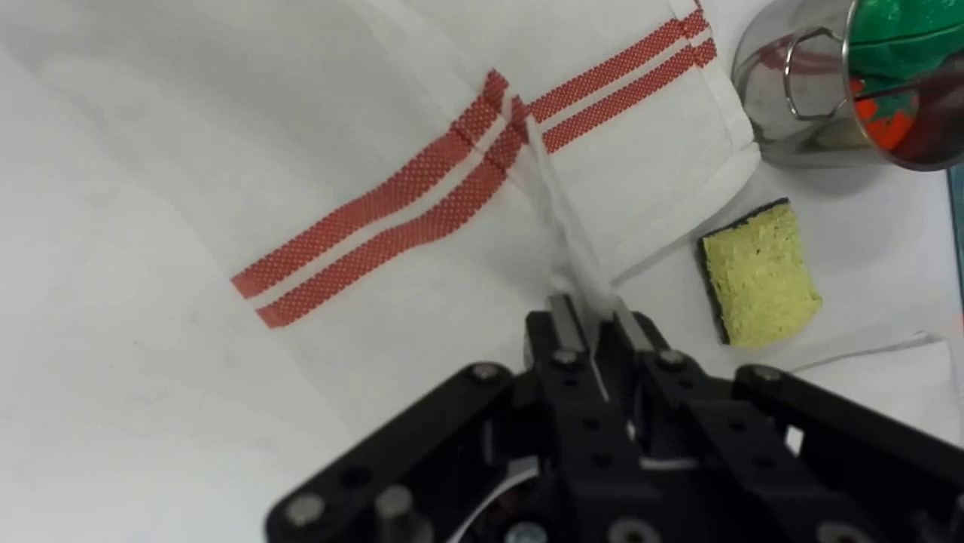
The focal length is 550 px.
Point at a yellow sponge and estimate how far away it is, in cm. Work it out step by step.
Position in the image: (761, 275)
Edge pixels: (740, 218), (778, 341)
Span in pixels = √((778 − 740)² + (341 − 218)²) = 129 px
True span ≈ 6.9 cm
Distance from the camera = focal length × true span / span in pixels = 550 × 6.9 / 129 = 29.4 cm
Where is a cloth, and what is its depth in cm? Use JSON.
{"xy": [429, 295], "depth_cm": 25.7}
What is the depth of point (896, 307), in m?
0.335
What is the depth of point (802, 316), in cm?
29.3
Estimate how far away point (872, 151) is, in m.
0.237
